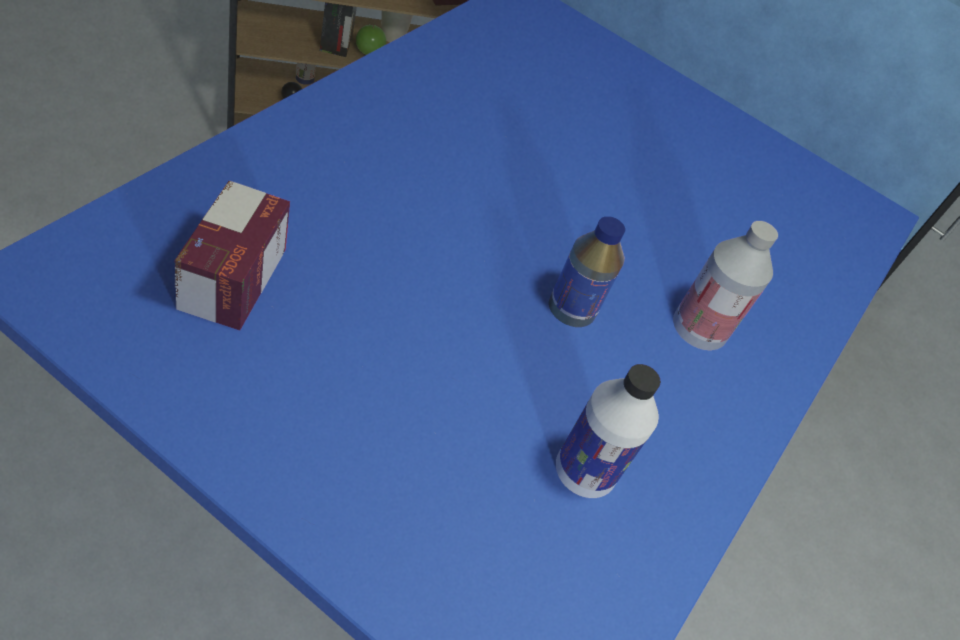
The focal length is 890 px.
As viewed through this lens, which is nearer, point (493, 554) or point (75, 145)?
point (493, 554)

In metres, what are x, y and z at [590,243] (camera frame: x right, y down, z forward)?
(0.118, -0.082, 0.952)

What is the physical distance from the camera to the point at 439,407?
911mm

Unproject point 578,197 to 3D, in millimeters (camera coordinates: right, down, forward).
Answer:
(130, -161, 1173)

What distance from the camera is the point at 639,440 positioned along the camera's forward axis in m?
0.807

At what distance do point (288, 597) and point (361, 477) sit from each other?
938mm

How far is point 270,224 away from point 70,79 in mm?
1834

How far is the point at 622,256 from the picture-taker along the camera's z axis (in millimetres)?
966

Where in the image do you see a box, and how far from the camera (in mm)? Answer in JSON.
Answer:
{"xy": [231, 255], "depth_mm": 874}

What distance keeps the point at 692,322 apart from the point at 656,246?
6.01 inches

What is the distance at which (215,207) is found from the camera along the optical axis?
909mm

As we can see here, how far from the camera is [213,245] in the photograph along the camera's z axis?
877 millimetres

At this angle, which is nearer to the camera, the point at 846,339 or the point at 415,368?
the point at 415,368

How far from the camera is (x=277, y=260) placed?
3.195ft

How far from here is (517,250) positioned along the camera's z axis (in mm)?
1083

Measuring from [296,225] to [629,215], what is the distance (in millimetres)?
435

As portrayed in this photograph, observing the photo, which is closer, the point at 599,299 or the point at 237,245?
the point at 237,245

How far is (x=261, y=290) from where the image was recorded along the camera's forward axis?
946 mm
